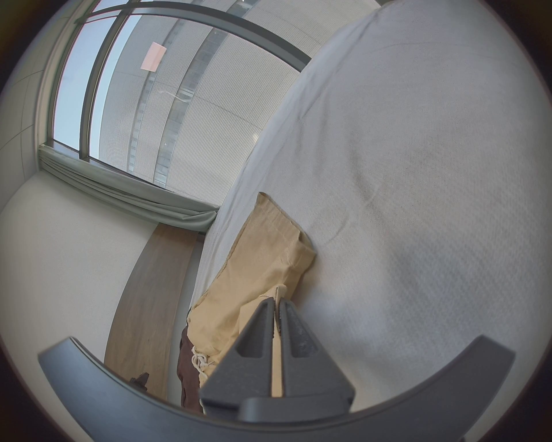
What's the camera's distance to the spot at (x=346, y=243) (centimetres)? 11 centimetres.
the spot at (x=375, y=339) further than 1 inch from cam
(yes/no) Yes.
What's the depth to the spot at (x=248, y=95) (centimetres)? 82 centimetres.
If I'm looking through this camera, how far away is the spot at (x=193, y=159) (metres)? 1.03 metres.
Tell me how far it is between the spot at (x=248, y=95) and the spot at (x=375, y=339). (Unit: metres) 1.22 metres.
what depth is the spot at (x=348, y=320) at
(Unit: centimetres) 9 centimetres.
